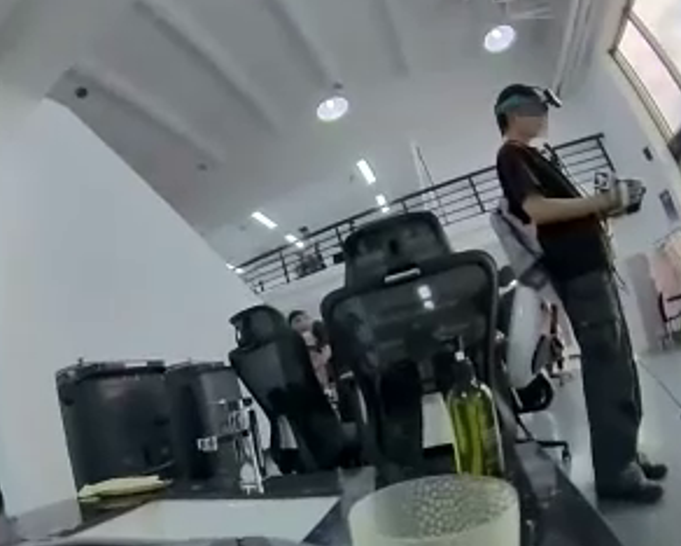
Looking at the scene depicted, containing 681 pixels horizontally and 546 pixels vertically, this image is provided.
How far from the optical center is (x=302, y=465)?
136.9 cm

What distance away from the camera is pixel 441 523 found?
0.15 meters

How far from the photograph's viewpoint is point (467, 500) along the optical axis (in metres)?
0.15

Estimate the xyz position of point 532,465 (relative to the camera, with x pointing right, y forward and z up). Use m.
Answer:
(0.275, 0.428, -0.238)

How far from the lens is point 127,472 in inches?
39.26

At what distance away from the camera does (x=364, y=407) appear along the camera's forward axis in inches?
44.09

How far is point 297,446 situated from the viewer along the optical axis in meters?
1.37

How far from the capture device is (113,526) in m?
0.37

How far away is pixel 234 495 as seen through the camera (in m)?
0.52

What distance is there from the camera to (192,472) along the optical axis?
1.31m
